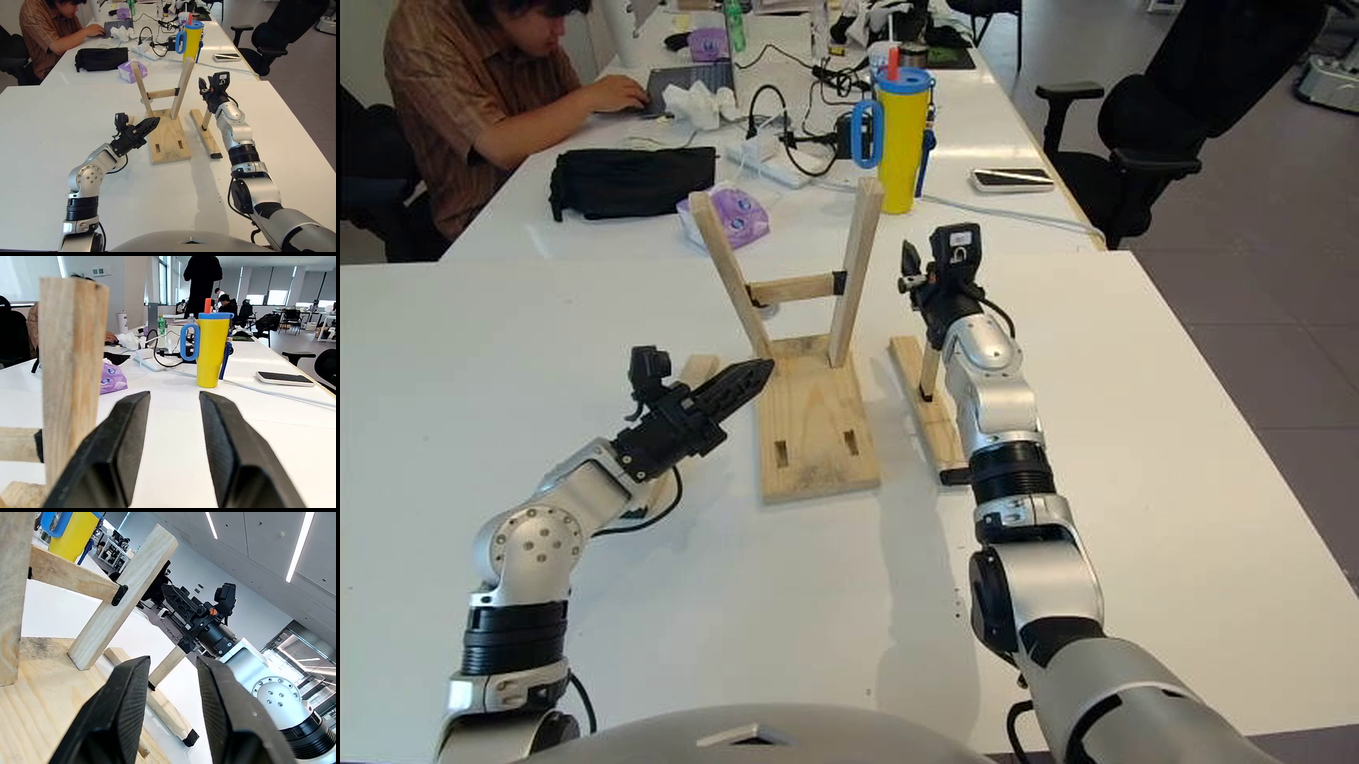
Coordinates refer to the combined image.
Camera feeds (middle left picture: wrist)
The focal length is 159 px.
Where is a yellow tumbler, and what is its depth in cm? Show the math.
Position in the image: (212, 345)
Endpoints: (181, 341), (223, 352)
Size in the image = sqrt((223 - 181)**2 + (352 - 341)**2) = 43 px
Real size ~ 11.4 cm
Distance from the camera = focal length * real size / size in the image = 159 * 11.4 / 43 = 42.2 cm
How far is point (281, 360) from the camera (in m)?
0.623
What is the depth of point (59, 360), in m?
0.079
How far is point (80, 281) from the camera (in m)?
0.068
